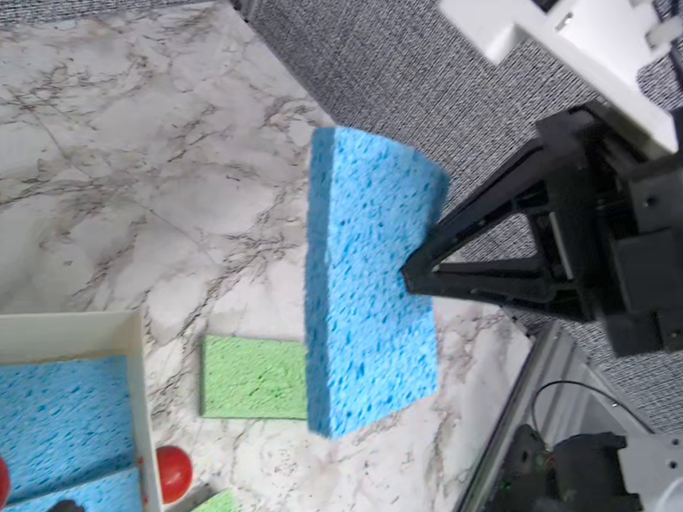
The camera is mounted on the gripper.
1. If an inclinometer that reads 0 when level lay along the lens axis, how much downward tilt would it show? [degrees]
44 degrees
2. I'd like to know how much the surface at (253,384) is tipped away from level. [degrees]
5 degrees
